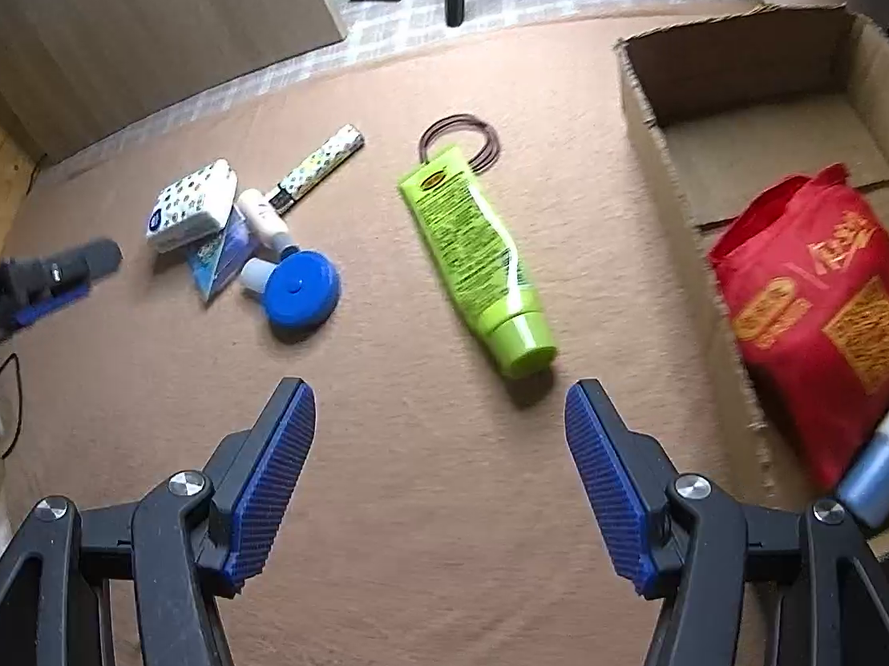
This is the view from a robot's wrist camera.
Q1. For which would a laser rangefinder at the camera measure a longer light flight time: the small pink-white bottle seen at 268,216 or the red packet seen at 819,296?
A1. the small pink-white bottle

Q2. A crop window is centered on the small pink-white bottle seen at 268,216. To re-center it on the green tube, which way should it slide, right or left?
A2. right

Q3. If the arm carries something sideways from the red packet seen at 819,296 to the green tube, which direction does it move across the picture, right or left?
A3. left

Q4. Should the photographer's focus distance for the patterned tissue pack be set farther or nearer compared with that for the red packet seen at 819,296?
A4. farther

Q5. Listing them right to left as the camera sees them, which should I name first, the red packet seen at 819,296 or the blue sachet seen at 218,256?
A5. the red packet

